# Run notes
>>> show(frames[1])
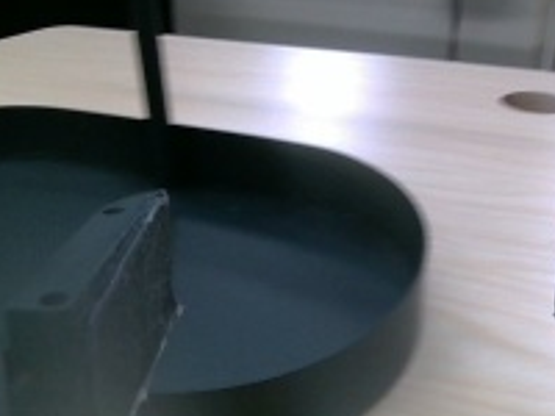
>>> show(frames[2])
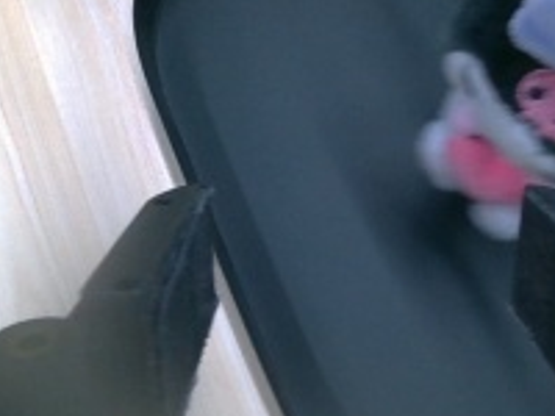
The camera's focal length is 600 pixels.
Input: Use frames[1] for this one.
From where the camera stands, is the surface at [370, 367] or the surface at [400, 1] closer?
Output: surface at [370, 367]
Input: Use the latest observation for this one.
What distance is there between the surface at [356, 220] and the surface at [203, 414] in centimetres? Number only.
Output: 9.9
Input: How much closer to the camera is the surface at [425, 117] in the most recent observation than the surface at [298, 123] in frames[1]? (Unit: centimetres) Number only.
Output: 13.4
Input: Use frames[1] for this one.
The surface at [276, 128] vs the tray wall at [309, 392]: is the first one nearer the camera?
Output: no
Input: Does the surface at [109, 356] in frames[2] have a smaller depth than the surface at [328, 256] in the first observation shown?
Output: yes
